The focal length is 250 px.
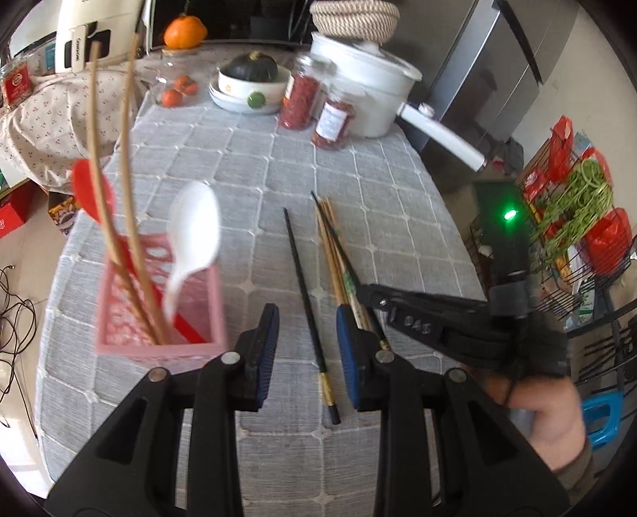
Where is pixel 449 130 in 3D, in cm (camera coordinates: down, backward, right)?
(-24.4, -39.3, 28.7)

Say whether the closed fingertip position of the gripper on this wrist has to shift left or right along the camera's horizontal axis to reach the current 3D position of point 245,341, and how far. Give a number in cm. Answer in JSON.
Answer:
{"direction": "left", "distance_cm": 2.5}

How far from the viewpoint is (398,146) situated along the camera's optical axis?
485 millimetres

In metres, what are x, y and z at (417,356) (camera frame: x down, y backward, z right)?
(0.118, -0.235, 0.122)

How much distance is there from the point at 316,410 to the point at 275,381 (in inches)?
1.80

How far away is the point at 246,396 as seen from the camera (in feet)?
0.209

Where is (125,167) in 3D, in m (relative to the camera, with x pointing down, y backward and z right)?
(-0.049, -0.108, -0.107)

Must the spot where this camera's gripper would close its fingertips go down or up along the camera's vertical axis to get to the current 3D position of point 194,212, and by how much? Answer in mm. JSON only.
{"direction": "up", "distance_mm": 55}

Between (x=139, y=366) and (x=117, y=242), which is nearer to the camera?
(x=117, y=242)

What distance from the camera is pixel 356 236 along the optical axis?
0.310 metres

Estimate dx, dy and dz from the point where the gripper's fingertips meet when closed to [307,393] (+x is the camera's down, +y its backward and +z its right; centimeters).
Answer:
(9.2, -6.1, 0.0)

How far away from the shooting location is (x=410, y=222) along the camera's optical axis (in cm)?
35.5

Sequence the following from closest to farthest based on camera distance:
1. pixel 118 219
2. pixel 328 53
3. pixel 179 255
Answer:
pixel 179 255 → pixel 118 219 → pixel 328 53

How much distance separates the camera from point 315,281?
0.848 ft

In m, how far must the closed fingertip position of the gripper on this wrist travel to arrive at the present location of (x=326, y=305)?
0.119

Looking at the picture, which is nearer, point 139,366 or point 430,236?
point 139,366

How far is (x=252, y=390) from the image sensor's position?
6.6cm

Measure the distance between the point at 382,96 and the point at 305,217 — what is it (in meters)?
0.280

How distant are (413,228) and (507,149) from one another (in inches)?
97.71

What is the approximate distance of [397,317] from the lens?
0.128 meters

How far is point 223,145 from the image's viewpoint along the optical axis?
0.341m

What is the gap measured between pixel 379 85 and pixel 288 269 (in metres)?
0.349

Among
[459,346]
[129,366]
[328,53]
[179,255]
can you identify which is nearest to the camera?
[459,346]

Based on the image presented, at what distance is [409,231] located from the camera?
0.344 m

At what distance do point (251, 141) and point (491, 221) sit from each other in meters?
0.361

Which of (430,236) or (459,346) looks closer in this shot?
(459,346)

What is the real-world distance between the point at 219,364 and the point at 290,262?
192 millimetres
